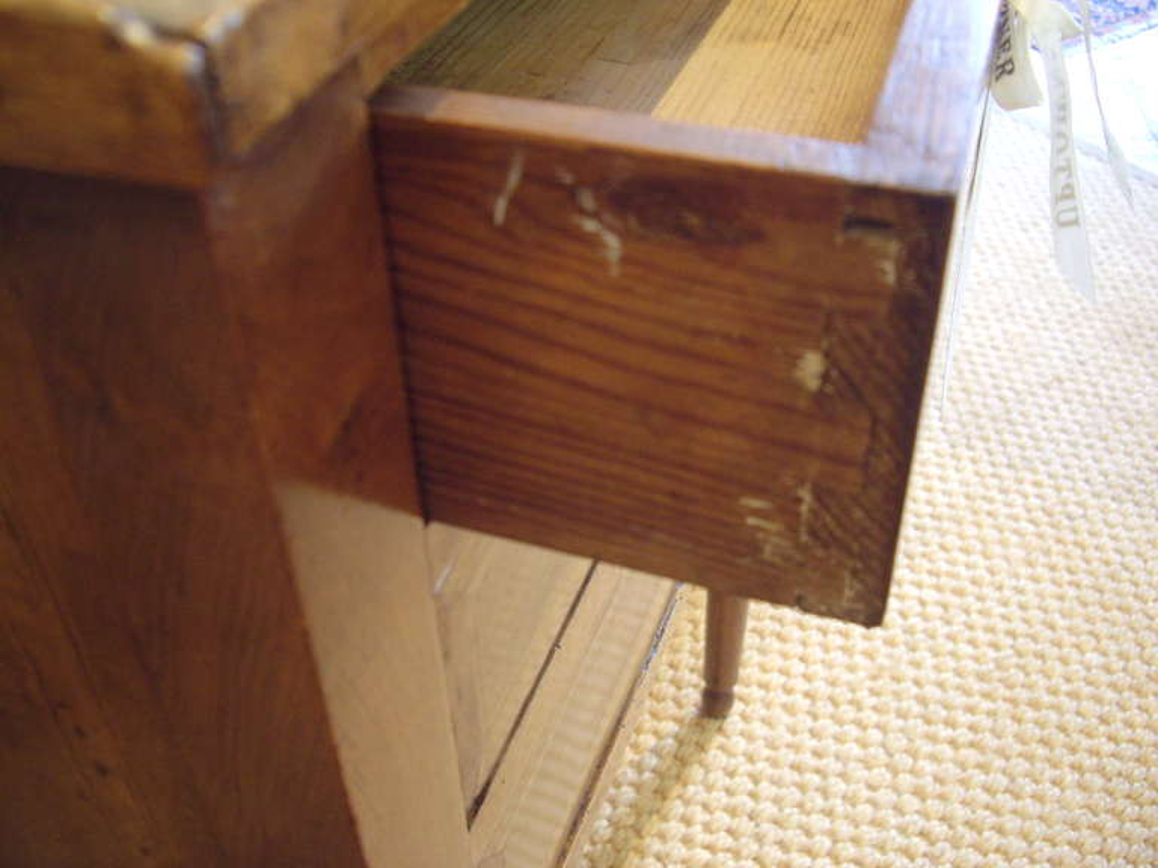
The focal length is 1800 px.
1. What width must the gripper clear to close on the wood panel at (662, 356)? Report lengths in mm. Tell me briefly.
Just about 118 millimeters.
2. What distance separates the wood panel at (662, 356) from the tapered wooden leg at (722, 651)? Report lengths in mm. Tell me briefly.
It's about 531 millimeters.
